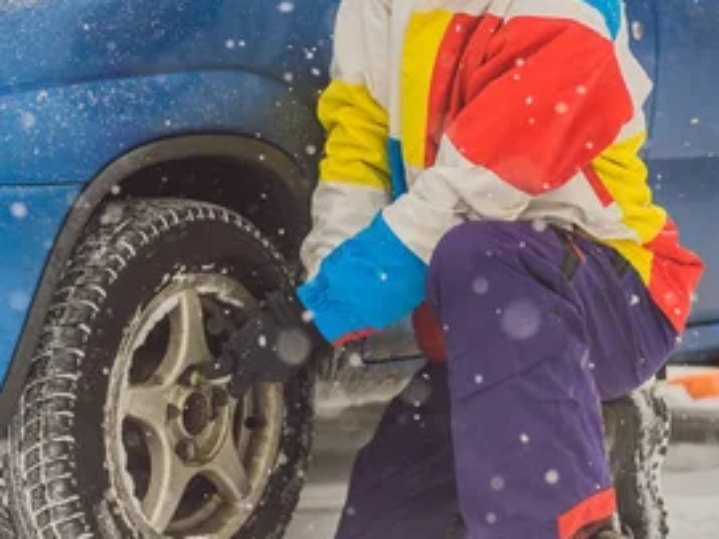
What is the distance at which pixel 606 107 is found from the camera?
629 cm

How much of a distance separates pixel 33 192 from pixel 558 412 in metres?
0.92

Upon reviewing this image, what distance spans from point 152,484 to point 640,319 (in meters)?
0.93

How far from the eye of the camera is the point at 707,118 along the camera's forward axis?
8.81m

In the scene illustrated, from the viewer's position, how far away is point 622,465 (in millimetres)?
6962

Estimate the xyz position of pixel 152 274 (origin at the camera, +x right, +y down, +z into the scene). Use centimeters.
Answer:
(-34, 1, 633)

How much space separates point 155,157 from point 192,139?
12 centimetres

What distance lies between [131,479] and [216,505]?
0.26 meters

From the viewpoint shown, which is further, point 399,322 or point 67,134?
point 399,322

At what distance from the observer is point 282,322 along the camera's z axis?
20.8 ft

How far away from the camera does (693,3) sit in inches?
348

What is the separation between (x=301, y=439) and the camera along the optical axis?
6.88 meters

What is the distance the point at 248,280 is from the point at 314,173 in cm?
33

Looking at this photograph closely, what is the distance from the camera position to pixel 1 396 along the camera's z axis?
6.02 m

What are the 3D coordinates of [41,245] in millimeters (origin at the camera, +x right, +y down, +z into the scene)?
(-506, -38, 6043)

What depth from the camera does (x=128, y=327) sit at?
20.6ft

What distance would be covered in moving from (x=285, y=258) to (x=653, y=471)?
0.80m

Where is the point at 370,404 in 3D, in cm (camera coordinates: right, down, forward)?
(3, 42, 1193)

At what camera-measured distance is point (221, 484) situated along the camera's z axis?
6695 mm
